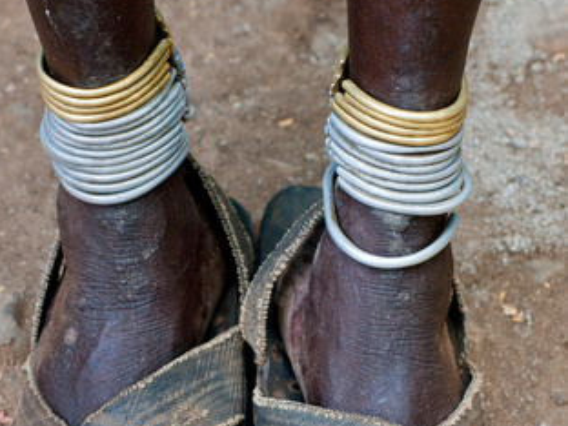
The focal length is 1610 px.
- the ankle bracelet at (394, 162) breadth: 2 inches
- estimated depth of the ankle bracelet at (394, 162): 24 inches
- length (the ankle bracelet at (394, 162)): 3 inches
